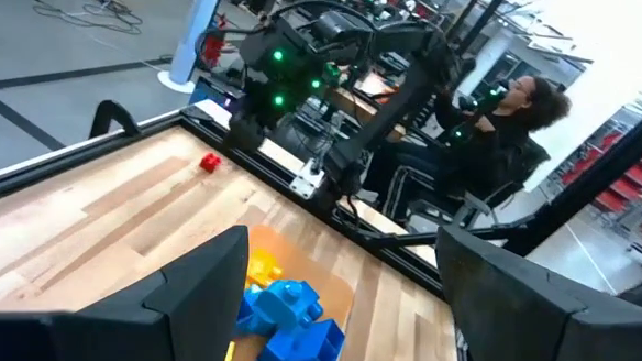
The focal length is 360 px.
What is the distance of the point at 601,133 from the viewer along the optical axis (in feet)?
10.518

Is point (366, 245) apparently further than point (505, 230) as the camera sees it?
Yes

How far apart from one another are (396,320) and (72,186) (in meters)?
0.580

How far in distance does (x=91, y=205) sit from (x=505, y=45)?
5097 mm

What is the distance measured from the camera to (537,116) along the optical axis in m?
1.939

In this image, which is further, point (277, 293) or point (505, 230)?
point (505, 230)

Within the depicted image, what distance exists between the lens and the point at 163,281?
0.223ft

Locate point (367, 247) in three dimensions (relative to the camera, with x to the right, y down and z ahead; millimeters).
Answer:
(101, 145, 778)

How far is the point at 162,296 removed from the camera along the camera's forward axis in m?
0.062

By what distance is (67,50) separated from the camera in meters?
2.494

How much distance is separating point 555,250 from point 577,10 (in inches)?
108.11

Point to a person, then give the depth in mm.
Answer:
(509, 111), 1963 mm

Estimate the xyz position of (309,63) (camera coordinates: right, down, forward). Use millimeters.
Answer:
(-16, -158, 481)

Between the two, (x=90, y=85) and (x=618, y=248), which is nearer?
(x=90, y=85)

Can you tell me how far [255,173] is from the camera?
789 millimetres

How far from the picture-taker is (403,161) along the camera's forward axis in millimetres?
2147

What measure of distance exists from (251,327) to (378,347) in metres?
0.233

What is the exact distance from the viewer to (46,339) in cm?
3.4
